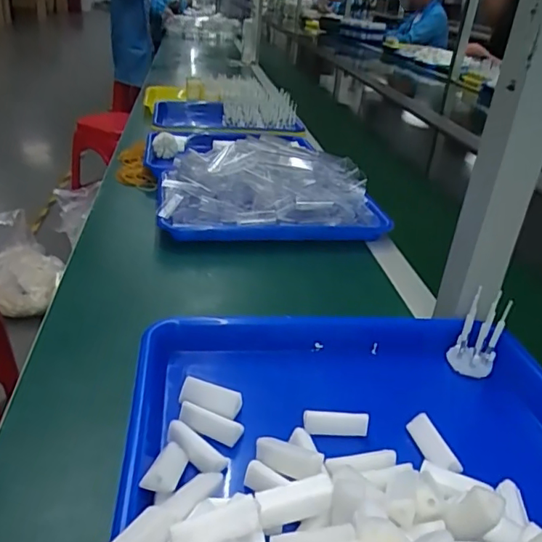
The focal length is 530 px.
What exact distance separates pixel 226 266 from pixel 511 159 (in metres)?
0.364

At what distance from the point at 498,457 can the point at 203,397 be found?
0.819ft

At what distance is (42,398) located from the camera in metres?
0.445

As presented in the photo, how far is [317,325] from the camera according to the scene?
47.6 cm

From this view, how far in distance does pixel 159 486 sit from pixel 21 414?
0.193 metres

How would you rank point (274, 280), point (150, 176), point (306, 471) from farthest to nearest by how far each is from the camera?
point (150, 176) > point (274, 280) > point (306, 471)

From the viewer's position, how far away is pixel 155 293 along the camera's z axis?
642mm

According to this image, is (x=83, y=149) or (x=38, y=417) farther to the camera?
(x=83, y=149)

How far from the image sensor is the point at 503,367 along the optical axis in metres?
0.459

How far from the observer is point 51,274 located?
1889mm

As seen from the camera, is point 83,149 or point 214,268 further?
point 83,149

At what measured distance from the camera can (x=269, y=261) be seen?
708 mm

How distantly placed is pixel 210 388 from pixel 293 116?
3.589ft

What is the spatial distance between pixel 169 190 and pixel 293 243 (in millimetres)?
194

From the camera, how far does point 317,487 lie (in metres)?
0.310

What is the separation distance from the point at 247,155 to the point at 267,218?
12.1cm

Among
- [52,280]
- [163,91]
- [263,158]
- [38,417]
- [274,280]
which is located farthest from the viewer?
[52,280]

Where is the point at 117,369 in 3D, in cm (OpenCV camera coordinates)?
(-14.4, 9.2, 49.4)

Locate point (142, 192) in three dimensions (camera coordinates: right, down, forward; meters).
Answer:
(-0.216, -0.132, 0.889)

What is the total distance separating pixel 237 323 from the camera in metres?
0.469

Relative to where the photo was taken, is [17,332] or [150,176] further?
[17,332]

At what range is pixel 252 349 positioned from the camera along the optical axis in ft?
1.528

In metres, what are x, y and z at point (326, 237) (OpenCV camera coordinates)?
(0.080, -0.049, 0.760)
